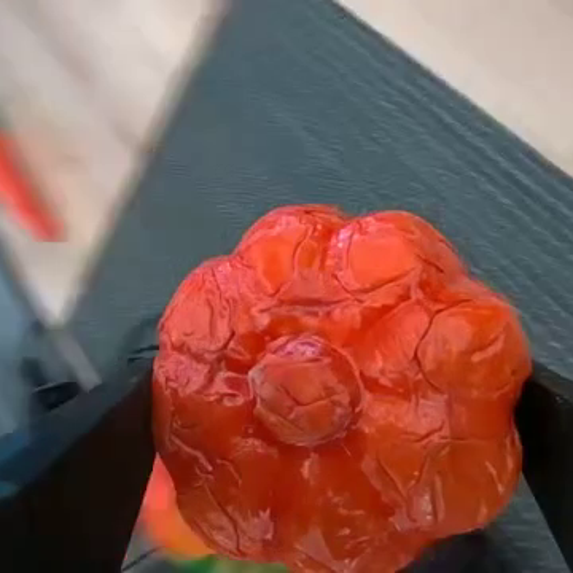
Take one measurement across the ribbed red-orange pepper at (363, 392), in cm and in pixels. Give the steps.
Physical size ≈ 6.5 cm
Opposite edges: (155, 376), (514, 404)
Size in the image = √((514 - 155)² + (404 - 376)²) = 360 px
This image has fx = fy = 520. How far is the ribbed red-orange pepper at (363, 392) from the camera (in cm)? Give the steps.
Distance = focal length × physical size / size in the image = 520 × 6.5 / 360 = 9.4 cm
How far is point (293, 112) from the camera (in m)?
0.317
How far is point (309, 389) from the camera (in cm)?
8.6
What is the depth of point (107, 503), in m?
0.079
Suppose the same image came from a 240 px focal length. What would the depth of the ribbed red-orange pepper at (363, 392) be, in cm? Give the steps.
Distance = focal length × physical size / size in the image = 240 × 6.5 / 360 = 4.3 cm
